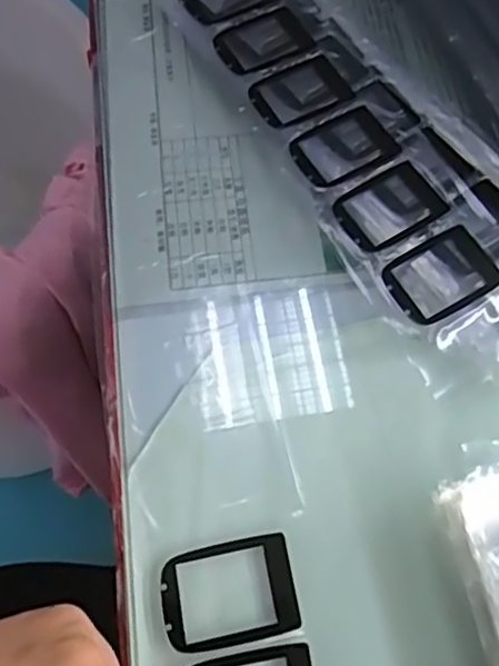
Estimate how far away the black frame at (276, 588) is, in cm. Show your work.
Edge pixels: (161, 608), (293, 579)
True size: about 5.2 cm
Apparent size = sqrt((293 - 161)^2 + (608 - 579)^2) = 135 px
Focal length: about 670 px
Depth = focal length * true size / apparent size = 670 * 5.2 / 135 = 25.8 cm
